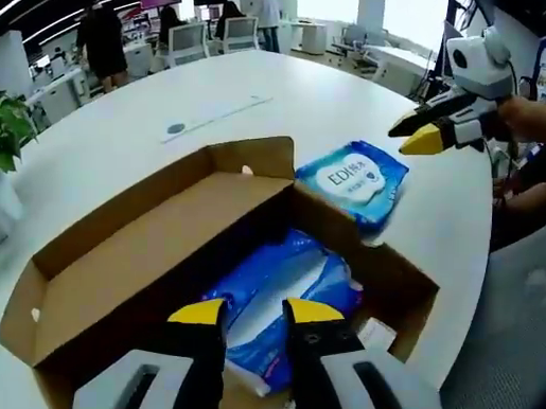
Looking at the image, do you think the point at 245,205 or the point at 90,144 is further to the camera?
the point at 90,144

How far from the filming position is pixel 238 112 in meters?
0.457

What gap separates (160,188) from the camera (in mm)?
255

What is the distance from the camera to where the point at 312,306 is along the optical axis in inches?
3.94

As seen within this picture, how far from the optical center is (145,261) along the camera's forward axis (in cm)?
15.0

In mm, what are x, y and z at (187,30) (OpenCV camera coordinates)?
(-885, -1885, 1740)

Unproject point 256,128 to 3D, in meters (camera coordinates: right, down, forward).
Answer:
(-0.031, -0.145, 0.411)

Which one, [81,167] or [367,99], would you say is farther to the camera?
[367,99]

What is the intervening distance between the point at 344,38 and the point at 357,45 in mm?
385

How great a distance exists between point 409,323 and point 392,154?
337mm

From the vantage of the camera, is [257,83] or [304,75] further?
[304,75]

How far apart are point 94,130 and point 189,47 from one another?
221.0cm

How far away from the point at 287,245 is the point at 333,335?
0.114 meters

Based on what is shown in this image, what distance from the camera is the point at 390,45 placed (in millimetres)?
3162

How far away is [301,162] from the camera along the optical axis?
0.348 m

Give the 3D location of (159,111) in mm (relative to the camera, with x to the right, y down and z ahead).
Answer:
(-281, -234, 477)

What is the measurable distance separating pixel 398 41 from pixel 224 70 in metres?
4.571

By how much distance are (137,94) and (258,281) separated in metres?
0.741

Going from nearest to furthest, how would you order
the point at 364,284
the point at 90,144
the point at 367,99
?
the point at 364,284, the point at 90,144, the point at 367,99

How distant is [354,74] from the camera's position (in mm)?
3195

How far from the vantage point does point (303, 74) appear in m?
0.666

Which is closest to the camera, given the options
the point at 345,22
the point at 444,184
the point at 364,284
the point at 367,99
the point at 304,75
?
the point at 364,284

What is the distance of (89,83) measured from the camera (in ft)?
5.714
